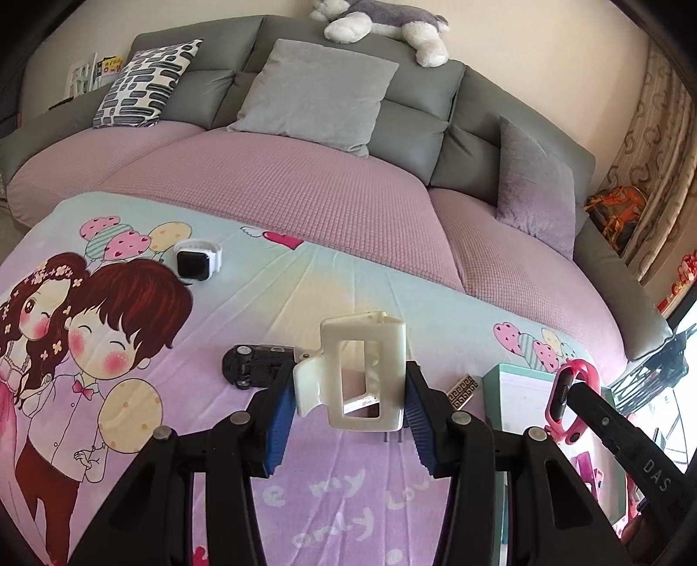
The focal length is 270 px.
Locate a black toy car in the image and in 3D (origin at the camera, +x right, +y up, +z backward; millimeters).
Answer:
[251,365], at (-70, -48, -183)

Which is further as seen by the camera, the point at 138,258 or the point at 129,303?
the point at 138,258

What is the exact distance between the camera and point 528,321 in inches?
14.77

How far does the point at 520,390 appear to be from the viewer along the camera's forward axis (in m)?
0.258

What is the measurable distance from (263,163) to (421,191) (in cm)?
41.1

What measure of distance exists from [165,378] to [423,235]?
0.442m

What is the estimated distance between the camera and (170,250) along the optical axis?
0.842ft

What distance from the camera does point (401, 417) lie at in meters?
0.107

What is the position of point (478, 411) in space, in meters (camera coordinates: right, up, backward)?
(0.135, -0.115, -0.234)

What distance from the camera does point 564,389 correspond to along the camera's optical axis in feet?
0.479

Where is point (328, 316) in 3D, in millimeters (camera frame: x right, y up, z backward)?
(-18, -16, -263)

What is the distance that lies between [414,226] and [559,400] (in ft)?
1.273

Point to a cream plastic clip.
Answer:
(360, 370)

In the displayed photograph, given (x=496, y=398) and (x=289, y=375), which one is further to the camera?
(x=496, y=398)

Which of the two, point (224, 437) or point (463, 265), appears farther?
point (463, 265)

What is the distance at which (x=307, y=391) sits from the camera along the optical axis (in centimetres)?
10.6

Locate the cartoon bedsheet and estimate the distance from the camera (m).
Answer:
[305,288], 0.279 m

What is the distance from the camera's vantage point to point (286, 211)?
38.6cm

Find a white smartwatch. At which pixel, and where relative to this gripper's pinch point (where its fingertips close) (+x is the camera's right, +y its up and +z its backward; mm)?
(198, 261), offset (-146, 72, -103)

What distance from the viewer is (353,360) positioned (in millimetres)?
239

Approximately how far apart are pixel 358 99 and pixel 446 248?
49.8cm
